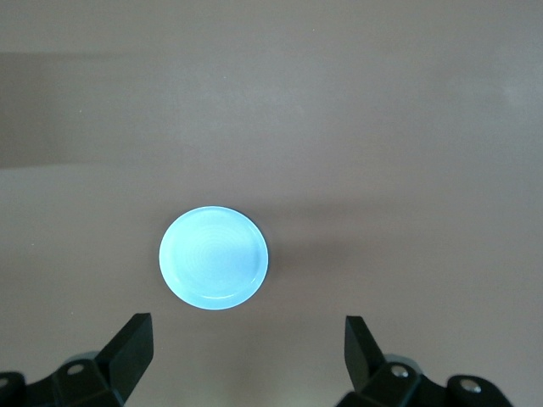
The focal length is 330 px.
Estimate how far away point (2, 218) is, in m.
0.55
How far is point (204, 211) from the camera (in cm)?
55.8
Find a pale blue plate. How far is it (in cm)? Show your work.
Position in the image: (214, 250)
Edge pixels: (159, 257), (267, 257)
Size in pixels = 267 − 159 = 108 px
Real size ≈ 18.6 cm
Distance from the camera = focal length × real size / size in pixels = 330 × 18.6 / 108 = 56.8 cm
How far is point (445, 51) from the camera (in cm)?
53.0
